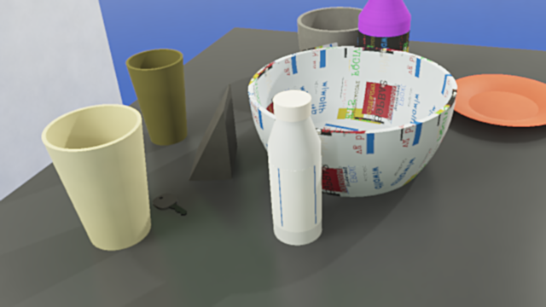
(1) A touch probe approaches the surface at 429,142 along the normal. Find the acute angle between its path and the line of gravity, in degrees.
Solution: roughly 79 degrees
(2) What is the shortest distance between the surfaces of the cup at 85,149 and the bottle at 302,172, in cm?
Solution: roughly 10.9 cm
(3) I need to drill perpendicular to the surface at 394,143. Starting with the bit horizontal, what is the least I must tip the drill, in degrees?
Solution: roughly 5 degrees
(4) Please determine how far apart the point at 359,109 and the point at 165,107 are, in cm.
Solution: roughly 23.7 cm
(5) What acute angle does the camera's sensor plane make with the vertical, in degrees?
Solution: roughly 32 degrees
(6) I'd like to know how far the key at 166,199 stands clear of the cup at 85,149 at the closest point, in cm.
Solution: roughly 1.4 cm
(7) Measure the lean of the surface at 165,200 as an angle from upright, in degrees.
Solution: roughly 89 degrees
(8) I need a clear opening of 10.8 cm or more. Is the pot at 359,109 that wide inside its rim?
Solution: yep
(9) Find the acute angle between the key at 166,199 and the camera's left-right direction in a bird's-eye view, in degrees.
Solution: roughly 43 degrees
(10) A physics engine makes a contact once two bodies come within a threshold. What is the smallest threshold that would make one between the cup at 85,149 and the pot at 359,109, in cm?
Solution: roughly 11.5 cm
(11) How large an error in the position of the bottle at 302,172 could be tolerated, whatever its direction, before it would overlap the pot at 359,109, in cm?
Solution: roughly 1.2 cm
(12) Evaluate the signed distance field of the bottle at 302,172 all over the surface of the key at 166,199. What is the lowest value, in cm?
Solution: roughly 9.0 cm
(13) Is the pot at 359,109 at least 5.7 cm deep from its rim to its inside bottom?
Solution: yep
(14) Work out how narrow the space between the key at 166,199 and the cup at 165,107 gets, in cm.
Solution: roughly 10.4 cm
